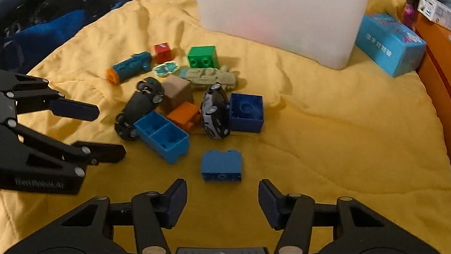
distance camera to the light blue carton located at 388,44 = 0.27 m
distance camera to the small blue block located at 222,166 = 0.18 m
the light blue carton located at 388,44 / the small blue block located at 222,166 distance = 0.31 m
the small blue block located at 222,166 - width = 0.03 m
